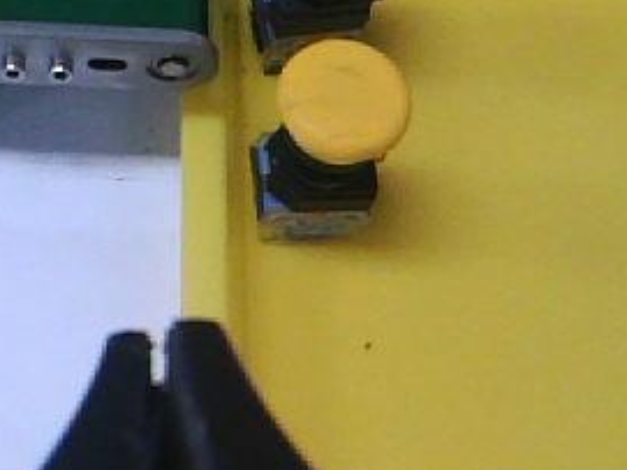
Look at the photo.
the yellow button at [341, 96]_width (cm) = 3.6
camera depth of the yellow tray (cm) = 35.8
